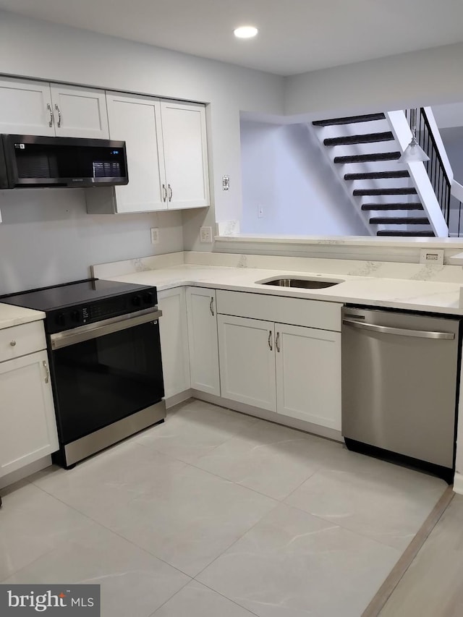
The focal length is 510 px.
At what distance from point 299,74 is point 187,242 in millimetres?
1675

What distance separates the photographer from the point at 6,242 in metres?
2.95

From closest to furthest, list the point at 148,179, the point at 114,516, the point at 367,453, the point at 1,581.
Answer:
1. the point at 1,581
2. the point at 114,516
3. the point at 367,453
4. the point at 148,179

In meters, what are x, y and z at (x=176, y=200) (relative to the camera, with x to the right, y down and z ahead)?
(-0.39, -0.78, 3.63)

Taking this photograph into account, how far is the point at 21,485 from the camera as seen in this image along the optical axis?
264cm

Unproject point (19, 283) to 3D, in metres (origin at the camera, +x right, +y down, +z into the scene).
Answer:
(-1.27, -0.15, 3.04)

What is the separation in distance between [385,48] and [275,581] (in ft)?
11.0

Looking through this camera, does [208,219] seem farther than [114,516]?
Yes

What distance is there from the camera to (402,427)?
2572mm

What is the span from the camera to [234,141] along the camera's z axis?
157 inches

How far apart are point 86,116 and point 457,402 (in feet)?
8.41

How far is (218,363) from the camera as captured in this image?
3373mm

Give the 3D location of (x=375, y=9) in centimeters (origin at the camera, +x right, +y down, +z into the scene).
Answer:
(78, -161, 274)

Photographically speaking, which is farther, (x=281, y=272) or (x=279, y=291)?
(x=281, y=272)

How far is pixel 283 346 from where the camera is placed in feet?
9.82

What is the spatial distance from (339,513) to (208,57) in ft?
10.2

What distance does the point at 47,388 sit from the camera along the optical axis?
8.66ft

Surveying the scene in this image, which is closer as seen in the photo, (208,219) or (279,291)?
(279,291)

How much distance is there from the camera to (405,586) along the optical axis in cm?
186

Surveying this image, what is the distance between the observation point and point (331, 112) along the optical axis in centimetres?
421

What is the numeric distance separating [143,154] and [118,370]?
145cm

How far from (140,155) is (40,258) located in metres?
0.94

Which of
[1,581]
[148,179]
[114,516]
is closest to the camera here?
[1,581]
